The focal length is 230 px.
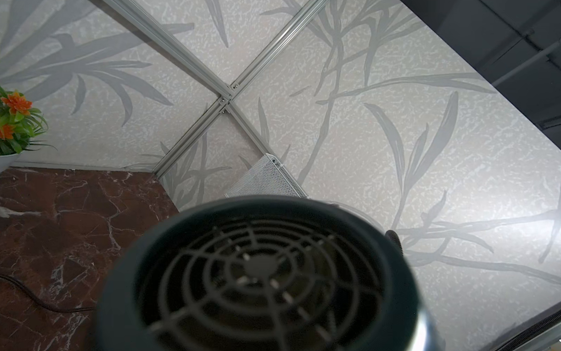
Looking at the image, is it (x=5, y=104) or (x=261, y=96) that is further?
(x=261, y=96)

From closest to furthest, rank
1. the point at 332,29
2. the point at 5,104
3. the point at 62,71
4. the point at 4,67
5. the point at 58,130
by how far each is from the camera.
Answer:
the point at 5,104 < the point at 4,67 < the point at 62,71 < the point at 58,130 < the point at 332,29

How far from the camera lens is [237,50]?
702 millimetres

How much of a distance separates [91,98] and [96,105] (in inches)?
0.94

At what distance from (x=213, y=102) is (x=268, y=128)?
211 mm

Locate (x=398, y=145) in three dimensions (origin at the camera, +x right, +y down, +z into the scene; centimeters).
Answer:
(34.8, -8.3, 71.8)

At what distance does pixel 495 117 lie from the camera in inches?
26.17

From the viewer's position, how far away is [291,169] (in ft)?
2.577

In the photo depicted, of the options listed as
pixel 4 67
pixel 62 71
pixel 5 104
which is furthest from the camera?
pixel 62 71

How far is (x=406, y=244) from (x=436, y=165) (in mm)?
228

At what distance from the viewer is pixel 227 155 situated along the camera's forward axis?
2.729ft

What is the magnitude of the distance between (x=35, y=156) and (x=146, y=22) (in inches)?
14.76

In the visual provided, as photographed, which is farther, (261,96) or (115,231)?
(261,96)

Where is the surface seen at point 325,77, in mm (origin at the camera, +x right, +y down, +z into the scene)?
(144, -294, 768)

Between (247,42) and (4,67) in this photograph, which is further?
(247,42)

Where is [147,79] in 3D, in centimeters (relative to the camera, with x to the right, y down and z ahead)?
(-32.9, -22.0, 56.3)

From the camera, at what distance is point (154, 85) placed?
0.591m

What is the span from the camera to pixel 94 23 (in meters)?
0.401

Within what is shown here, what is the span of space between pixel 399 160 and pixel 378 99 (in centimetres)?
18.5

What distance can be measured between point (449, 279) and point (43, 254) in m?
0.948

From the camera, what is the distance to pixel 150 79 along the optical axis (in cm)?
56.9

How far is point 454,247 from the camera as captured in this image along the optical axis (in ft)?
2.229

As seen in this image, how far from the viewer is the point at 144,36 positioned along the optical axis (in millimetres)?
481
